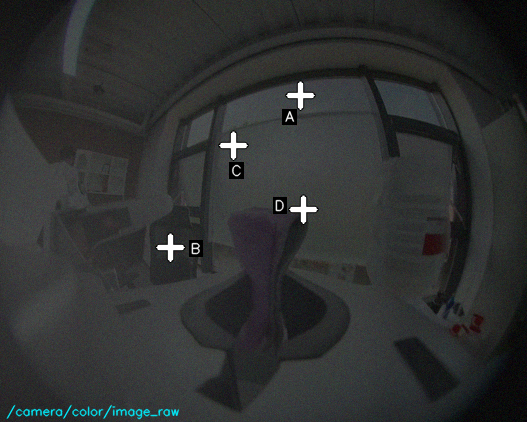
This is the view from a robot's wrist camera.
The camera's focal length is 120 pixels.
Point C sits one hundred twenty-three centimetres from the camera.
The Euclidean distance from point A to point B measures one hundred eighty centimetres.
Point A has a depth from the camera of ninety-three centimetres.
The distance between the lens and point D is ninety-three centimetres.
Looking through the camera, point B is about eighty-five centimetres away.
